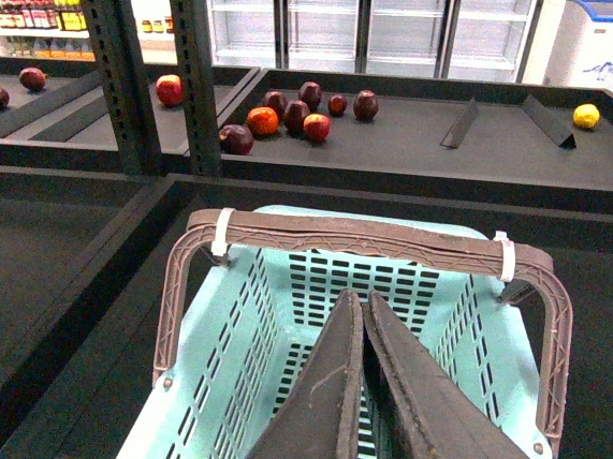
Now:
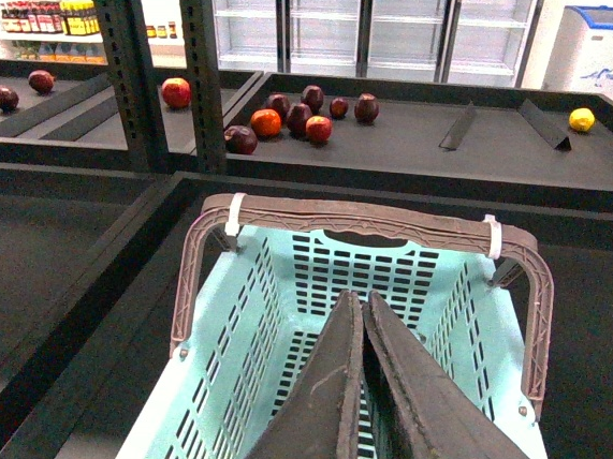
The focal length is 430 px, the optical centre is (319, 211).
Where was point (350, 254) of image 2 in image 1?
[349, 264]
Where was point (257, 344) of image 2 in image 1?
[251, 361]
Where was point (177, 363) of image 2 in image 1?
[161, 393]
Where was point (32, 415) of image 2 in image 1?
[13, 439]
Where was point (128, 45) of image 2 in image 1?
[116, 43]
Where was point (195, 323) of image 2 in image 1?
[181, 348]
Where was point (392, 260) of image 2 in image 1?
[393, 270]
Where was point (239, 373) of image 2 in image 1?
[232, 394]
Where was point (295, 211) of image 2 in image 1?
[289, 229]
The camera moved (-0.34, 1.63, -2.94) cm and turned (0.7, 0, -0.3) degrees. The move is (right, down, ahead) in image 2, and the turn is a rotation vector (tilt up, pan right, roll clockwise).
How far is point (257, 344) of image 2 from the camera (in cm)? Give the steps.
In image 1: (251, 361)
Lens distortion: small
Corrected for the turn = (251, 361) rotated by (-0.7, 0, 0.3) degrees = (250, 367)
Disparity in y = 367 - 344 = 23 px
Pixels from centre = 367 - 211 = 156 px
Depth = (focal length × move down - pixels from centre × move ahead) / disparity = (430 × 1.63 - 156 × (-2.94)) / 23 = (700.9 - (-458.64)) / 23 = 1159.54 / 23 = 50.4 cm
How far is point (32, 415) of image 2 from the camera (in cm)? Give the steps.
In image 1: (13, 439)
Lens distortion: small
Corrected for the turn = (13, 439) rotated by (-0.7, 0, 0.3) degrees = (10, 444)
Disparity in y = 444 - 415 = 29 px
Pixels from centre = 444 - 211 = 233 px
Depth = (focal length × move down - pixels from centre × move ahead) / disparity = (430 × 1.63 - 233 × (-2.94)) / 29 = (700.9 - (-685.02)) / 29 = 1385.92 / 29 = 47.8 cm
